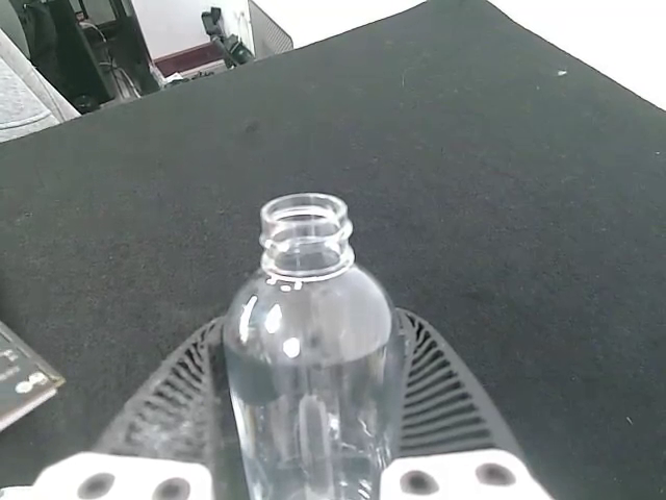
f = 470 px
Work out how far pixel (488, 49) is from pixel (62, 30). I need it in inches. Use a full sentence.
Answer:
The direct distance between pixel (488, 49) and pixel (62, 30) works out to 40.5 in.
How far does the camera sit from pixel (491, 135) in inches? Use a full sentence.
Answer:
From the viewpoint of this photo, pixel (491, 135) is 14.2 in away.
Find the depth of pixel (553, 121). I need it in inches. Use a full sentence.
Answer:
Seen from the camera, pixel (553, 121) lies at a depth of 14.3 in.
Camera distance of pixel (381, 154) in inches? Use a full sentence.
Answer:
Measured from the camera, pixel (381, 154) is 14.2 in away.
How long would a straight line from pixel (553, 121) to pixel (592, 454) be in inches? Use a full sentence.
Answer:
The distance from pixel (553, 121) to pixel (592, 454) is 9.4 in.
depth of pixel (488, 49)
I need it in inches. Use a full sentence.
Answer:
The distance from the camera to pixel (488, 49) is 16.5 in.
